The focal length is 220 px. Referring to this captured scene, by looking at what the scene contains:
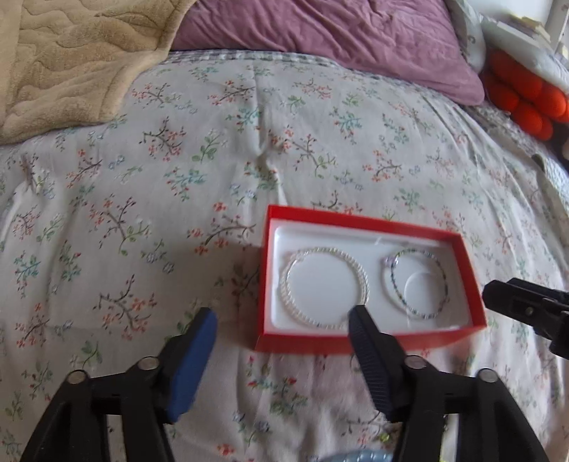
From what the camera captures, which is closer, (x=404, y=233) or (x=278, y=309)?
(x=278, y=309)

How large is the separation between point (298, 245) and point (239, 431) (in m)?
0.143

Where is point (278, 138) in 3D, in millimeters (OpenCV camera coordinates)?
(-7, -116, 285)

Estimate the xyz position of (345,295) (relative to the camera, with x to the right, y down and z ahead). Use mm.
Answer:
(43, 40, 179)

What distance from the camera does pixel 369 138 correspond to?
316mm

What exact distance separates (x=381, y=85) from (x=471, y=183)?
23.4 cm

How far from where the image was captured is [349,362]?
184 millimetres

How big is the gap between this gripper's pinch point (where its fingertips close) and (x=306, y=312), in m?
0.041

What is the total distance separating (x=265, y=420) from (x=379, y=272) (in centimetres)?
14.0

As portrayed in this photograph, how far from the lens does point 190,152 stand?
0.901ft

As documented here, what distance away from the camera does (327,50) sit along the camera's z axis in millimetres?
439

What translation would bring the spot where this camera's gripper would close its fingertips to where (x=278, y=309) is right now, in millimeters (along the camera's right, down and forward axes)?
(-4, 10, 30)

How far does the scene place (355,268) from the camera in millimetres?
192

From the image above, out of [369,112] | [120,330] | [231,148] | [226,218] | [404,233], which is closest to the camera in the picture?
[120,330]

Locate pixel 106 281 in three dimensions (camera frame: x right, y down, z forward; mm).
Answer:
(-152, 37, 182)

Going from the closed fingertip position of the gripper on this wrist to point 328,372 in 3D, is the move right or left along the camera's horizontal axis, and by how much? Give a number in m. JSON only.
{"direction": "right", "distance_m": 0.033}

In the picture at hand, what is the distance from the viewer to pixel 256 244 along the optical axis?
224 mm

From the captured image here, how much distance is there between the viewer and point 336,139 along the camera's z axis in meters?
0.304

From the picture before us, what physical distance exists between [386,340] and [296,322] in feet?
0.269

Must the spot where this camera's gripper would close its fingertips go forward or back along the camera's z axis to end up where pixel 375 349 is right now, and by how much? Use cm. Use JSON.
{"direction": "back", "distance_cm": 5.0}

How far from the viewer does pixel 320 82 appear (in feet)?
1.110

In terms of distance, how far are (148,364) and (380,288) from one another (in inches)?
6.51

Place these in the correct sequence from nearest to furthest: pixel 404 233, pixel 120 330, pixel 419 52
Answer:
pixel 120 330 → pixel 404 233 → pixel 419 52

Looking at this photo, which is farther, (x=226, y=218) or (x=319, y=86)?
(x=319, y=86)

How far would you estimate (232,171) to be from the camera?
267 millimetres

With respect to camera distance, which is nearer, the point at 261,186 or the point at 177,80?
the point at 261,186

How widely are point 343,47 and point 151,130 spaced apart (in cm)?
43.1
